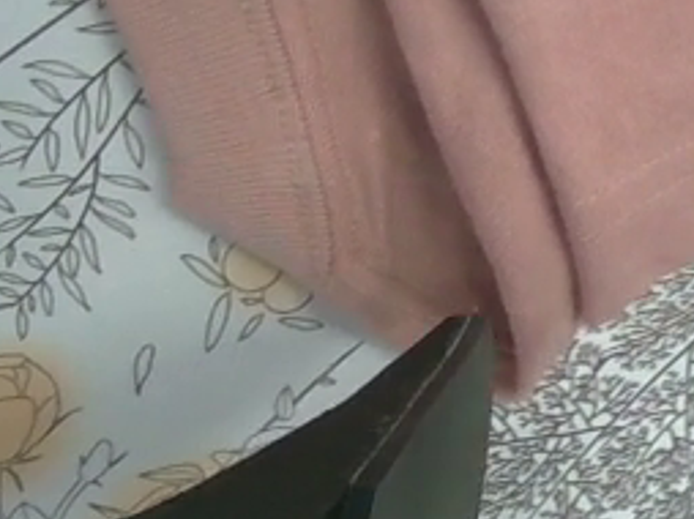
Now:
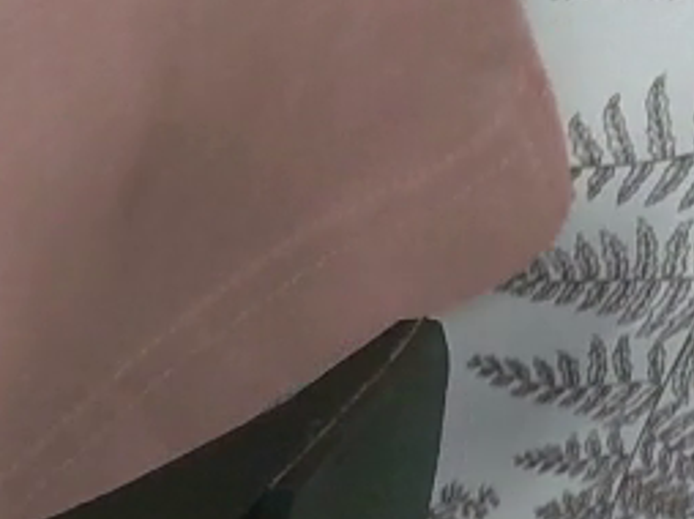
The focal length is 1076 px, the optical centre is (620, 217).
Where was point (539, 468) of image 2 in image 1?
out of view
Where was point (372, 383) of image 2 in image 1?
on the gripper
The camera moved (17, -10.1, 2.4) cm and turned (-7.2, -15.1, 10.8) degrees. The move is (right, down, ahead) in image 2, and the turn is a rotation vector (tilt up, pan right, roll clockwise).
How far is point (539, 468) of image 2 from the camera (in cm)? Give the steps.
In image 1: out of view, so can't triangulate
Depth by eye ~ 18.9 cm
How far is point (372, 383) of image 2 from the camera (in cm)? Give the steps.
In image 1: it moves with the camera, so can't triangulate
Depth by eye ~ 11.6 cm
